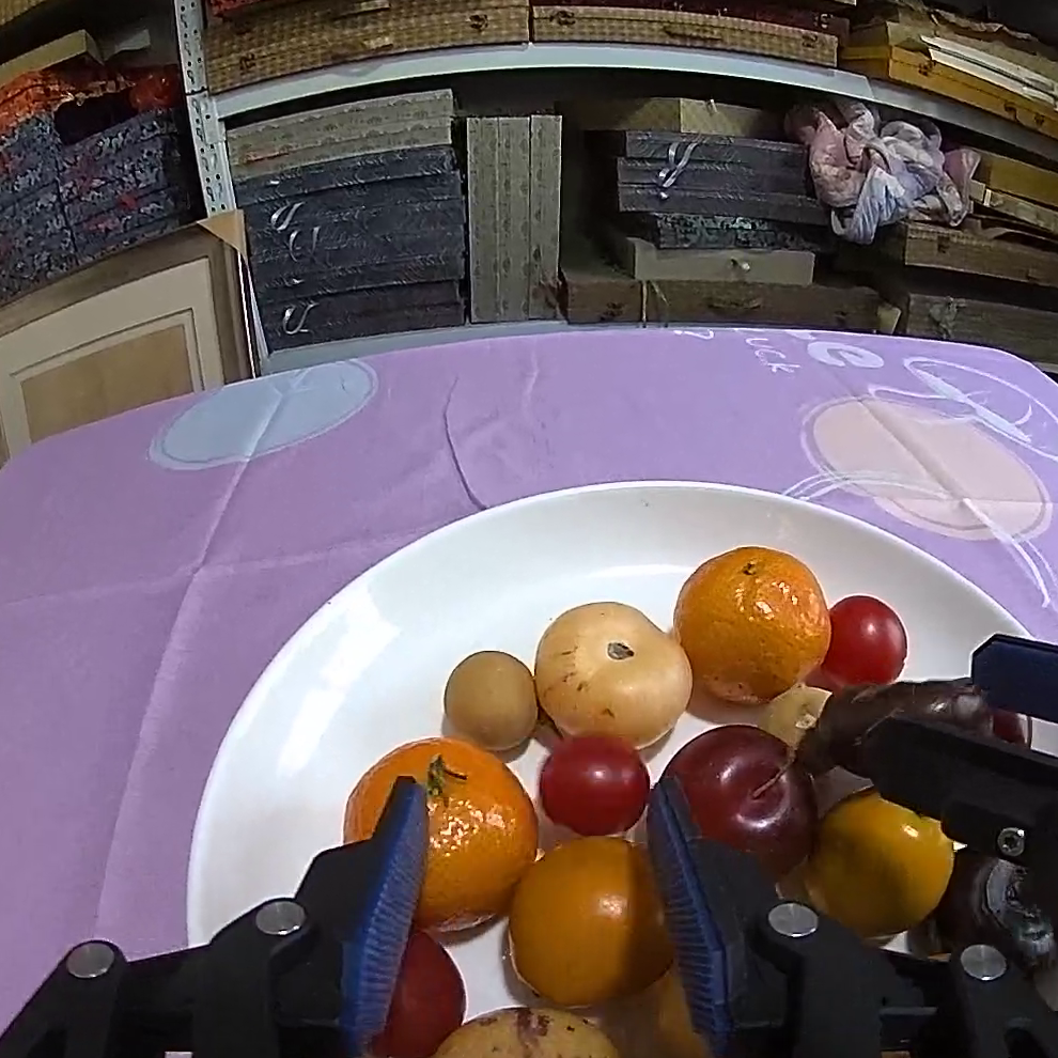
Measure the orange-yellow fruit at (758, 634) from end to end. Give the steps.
Actual span ≈ 4.4 cm
Edges: (722, 554), (784, 691)
Span in the image = √((784 − 722)² + (691 − 554)²) = 150 px
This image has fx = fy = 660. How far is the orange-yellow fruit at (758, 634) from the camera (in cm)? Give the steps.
Depth = focal length × actual span ÷ span in the image = 660 × 4.4 ÷ 150 = 19.4 cm
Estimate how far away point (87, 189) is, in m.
0.819
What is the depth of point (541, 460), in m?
0.331
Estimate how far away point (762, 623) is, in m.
0.178
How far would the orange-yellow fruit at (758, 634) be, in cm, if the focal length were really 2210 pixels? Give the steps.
Depth = focal length × actual span ÷ span in the image = 2210 × 4.4 ÷ 150 = 64.8 cm
